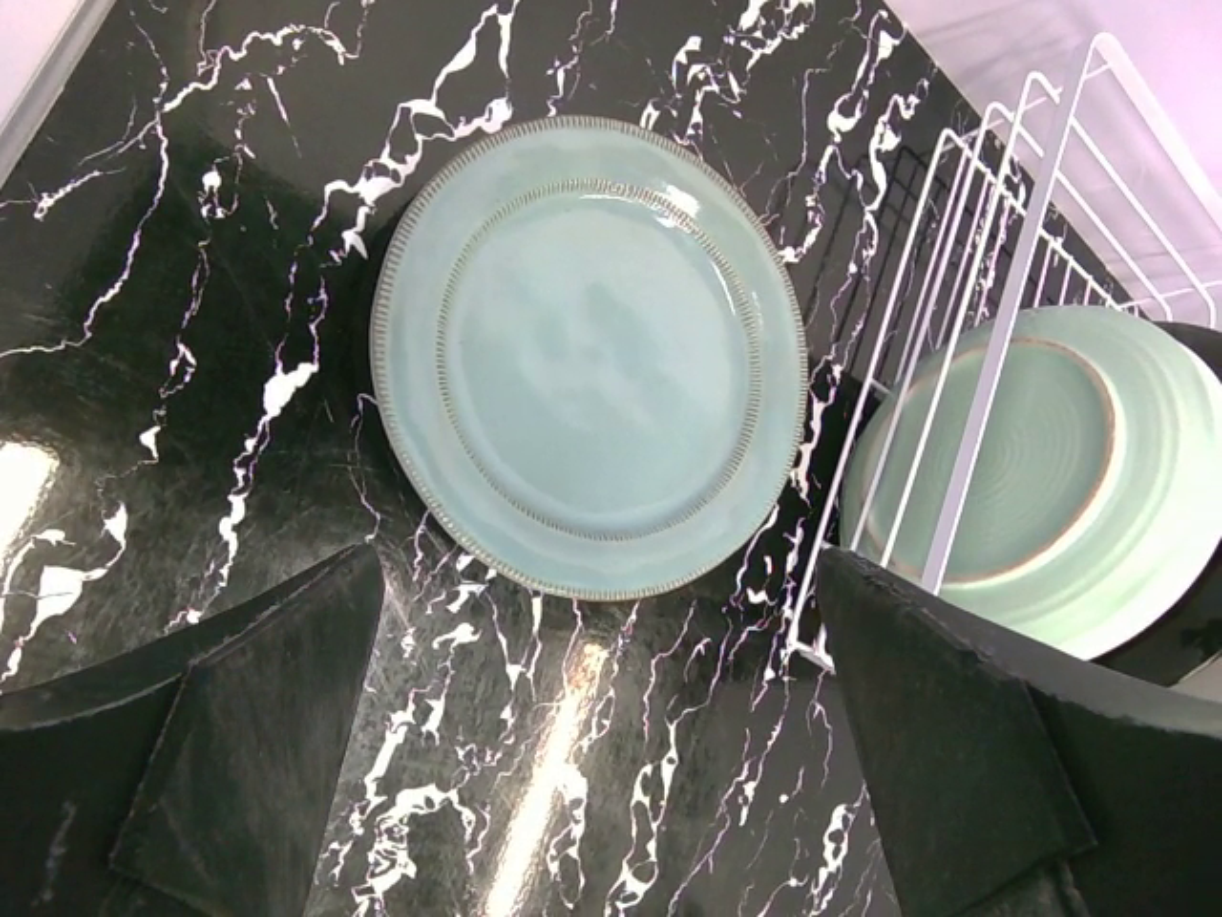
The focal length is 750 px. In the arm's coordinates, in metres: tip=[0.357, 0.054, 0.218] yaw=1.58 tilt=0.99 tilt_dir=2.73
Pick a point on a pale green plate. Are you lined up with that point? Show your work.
Pale green plate: at (1093, 511)
Spot straight below the gripper: (358, 508)
Offset right in the image ≈ 0.270 m
Offset up in the image ≈ 0.003 m
Image right, in the arm's axes = (cos(yaw), sin(yaw)) = (cos(1.58), sin(1.58)) = (-0.009, 1.000)
Image up, in the arm's axes = (-sin(yaw), cos(yaw)) = (-1.000, -0.009)
Move = offset right · image right + offset up · image up = 0.270 · (-0.009, 1.000) + 0.003 · (-1.000, -0.009) = (-0.005, 0.270) m
New position = tip + move = (0.357, 0.054) + (-0.005, 0.270) = (0.352, 0.324) m
Distance to move = √((-0.005)² + 0.270²) = 0.270 m
Lined up (within 0.02 m)? 0.270 ≥ 0.02, so no
